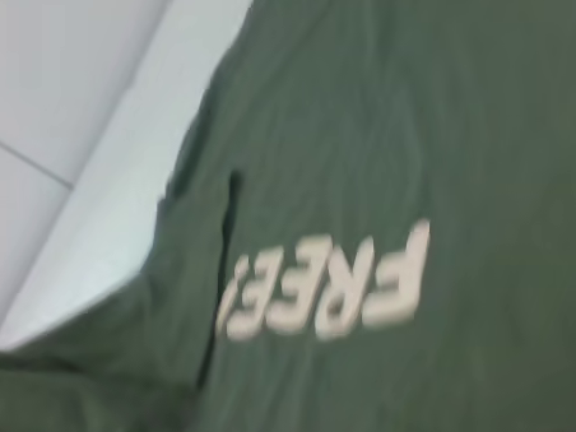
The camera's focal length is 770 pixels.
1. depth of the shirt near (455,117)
39.4 centimetres
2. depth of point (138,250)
67.0 centimetres
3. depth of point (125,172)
82.2 centimetres
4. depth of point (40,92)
95.7 centimetres
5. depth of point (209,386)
44.7 centimetres
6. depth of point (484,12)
42.1 centimetres
